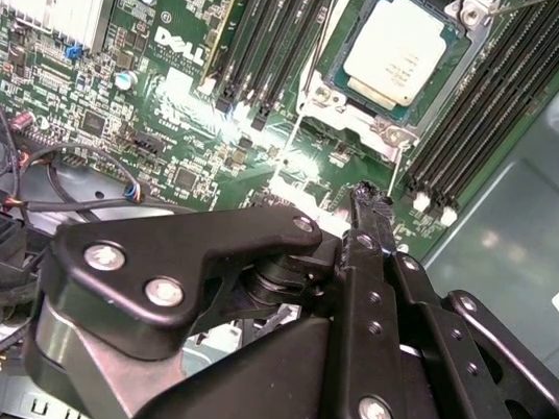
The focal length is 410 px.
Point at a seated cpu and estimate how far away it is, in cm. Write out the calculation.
Position in the image: (396, 48)
Endpoints: (359, 31), (431, 74)
Apparent size = √((431 - 359)² + (74 - 31)²) = 84 px
Actual size ≈ 4.3 cm
Depth = focal length × actual size / apparent size = 410 × 4.3 / 84 = 21.0 cm
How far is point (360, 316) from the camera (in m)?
0.086
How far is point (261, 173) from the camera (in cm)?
25.2
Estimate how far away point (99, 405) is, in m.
0.066
